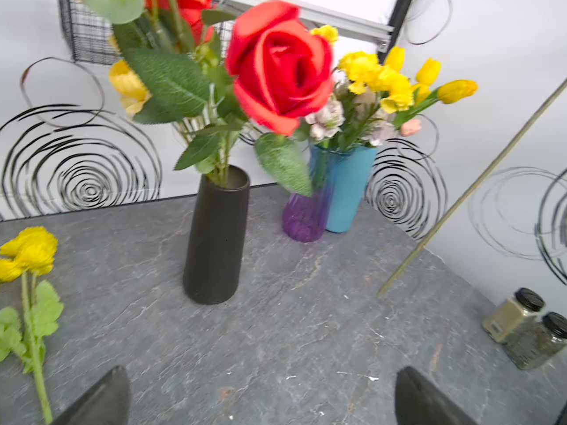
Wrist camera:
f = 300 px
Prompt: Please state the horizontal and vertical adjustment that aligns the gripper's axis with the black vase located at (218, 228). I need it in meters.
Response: Move the gripper 0.065 m to the left and 0.127 m down.

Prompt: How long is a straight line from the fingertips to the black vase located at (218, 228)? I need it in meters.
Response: I estimate 0.334 m.

